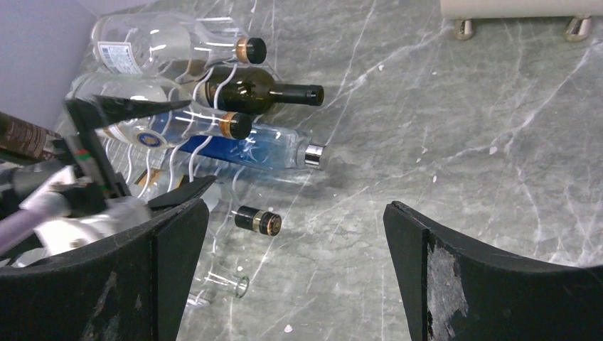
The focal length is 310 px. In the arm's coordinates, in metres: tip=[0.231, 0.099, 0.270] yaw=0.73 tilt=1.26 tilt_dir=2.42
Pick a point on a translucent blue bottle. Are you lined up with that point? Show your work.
Translucent blue bottle: pixel (277, 148)
Spot straight below the gripper: (377, 256)
Error right in the image ≈ -0.106 m
Error up in the image ≈ 0.131 m
Image right, in the arm's axes = (cos(yaw), sin(yaw)) = (cos(0.73), sin(0.73)) = (0.745, 0.667)
Image up, in the arm's axes = (-sin(yaw), cos(yaw)) = (-0.667, 0.745)
Move = error right * image right + error up * image up = -0.106 * (0.745, 0.667) + 0.131 * (-0.667, 0.745) = (-0.166, 0.027) m
Goal = tip + move = (0.231, 0.099) + (-0.166, 0.027) = (0.065, 0.126) m
Length of the move = sqrt((-0.166)^2 + 0.027^2) = 0.168 m
Lined up (within 0.02 m)? 0.168 >= 0.02, so no
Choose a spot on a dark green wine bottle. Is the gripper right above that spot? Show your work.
Dark green wine bottle: pixel (252, 91)
Spot straight below the gripper: (377, 256)
Error right in the image ≈ -0.155 m
Error up in the image ≈ 0.234 m
Image right, in the arm's axes = (cos(yaw), sin(yaw)) = (cos(0.73), sin(0.73)) = (0.745, 0.667)
Image up, in the arm's axes = (-sin(yaw), cos(yaw)) = (-0.667, 0.745)
Move = error right * image right + error up * image up = -0.155 * (0.745, 0.667) + 0.234 * (-0.667, 0.745) = (-0.272, 0.071) m
Goal = tip + move = (0.231, 0.099) + (-0.272, 0.071) = (-0.041, 0.170) m
Length of the move = sqrt((-0.272)^2 + 0.071^2) = 0.281 m
Lined up (within 0.02 m)? 0.281 >= 0.02, so no
